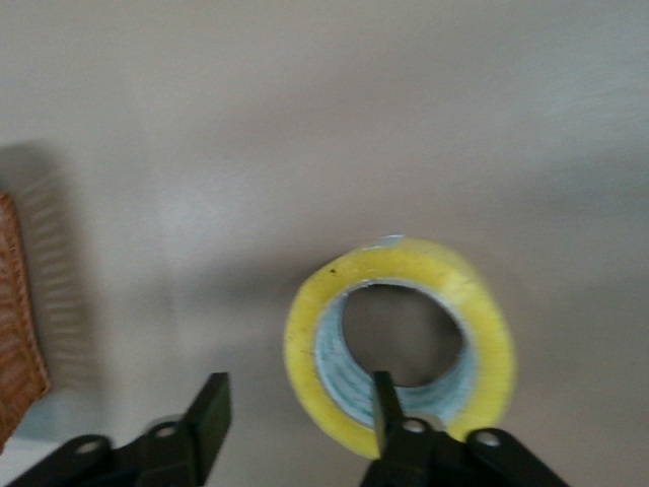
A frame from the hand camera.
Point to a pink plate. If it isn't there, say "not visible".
not visible
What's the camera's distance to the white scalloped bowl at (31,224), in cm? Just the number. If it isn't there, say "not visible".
not visible
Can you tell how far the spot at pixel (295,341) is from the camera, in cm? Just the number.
20.6
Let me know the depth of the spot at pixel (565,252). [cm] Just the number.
20.1
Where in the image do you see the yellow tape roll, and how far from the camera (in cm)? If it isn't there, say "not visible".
(305,346), 20.5 cm
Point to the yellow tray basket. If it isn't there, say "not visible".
not visible
